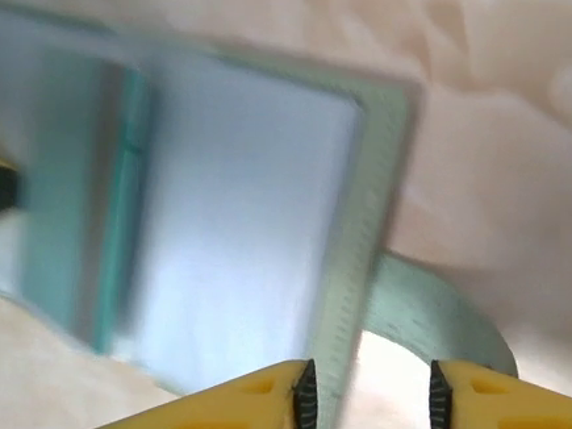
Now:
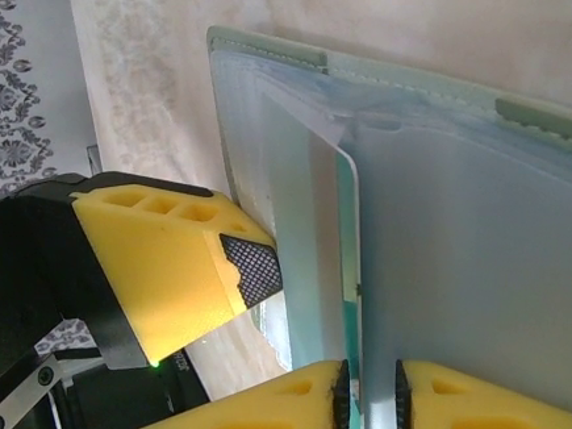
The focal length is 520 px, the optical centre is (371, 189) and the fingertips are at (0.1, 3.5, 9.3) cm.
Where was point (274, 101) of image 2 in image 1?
[58, 48]
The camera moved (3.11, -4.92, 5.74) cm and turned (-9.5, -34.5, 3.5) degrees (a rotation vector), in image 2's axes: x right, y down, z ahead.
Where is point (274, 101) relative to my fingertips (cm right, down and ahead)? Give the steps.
Same point in image 1: (58, 48)
Lens distortion: small
Corrected for the turn = (58, 48) rotated by (9.5, 34.5, -3.5) degrees = (387, -14)
Disparity in y = -14 - 101 = -115 px
Pixels from centre = -14 - 189 = -203 px
Depth = (focal length * move down - pixels from centre * move ahead) / disparity = (520 * (-4.92) - (-203) * 5.74) / (-115) = (-2558.4 - (-1165.22)) / (-115) = -1393.18 / (-115) = 12.1 cm
Right of the camera = (x - centre x) * depth / focal length = (274 - 371) * 12.1 / 520 = -2.3 cm
Down from the camera = (y - centre y) * depth / focal length = (101 - 189) * 12.1 / 520 = -2.0 cm
Offset = (right, down, depth) - fingertips = (-2.3, -2.0, 12.1) - (0.1, 3.5, 9.3) = (-2.4, -5.5, 2.8) cm
Between the fingers? no
